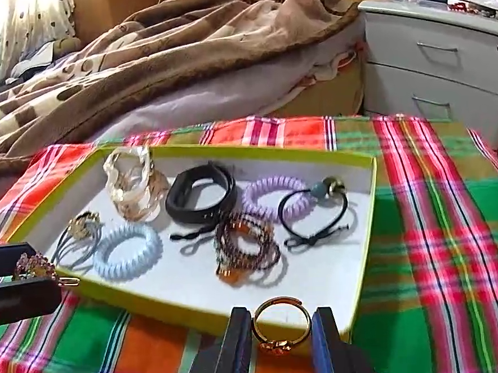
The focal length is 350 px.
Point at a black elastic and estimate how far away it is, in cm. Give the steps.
Position in the image: (210, 216)
Opposite edges: (167, 211), (237, 188)
Size in pixels = √((237 − 167)² + (211 − 188)²) = 74 px
Real size ≈ 5.6 cm
Distance = focal length × real size ÷ size in pixels = 350 × 5.6 ÷ 74 = 26.5 cm
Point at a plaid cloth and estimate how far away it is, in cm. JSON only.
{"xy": [470, 307], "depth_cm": 18.0}
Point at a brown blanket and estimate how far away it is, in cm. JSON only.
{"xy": [150, 45], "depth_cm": 91.9}
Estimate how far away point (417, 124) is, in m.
0.342
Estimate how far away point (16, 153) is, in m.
0.474
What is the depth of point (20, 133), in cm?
55.5
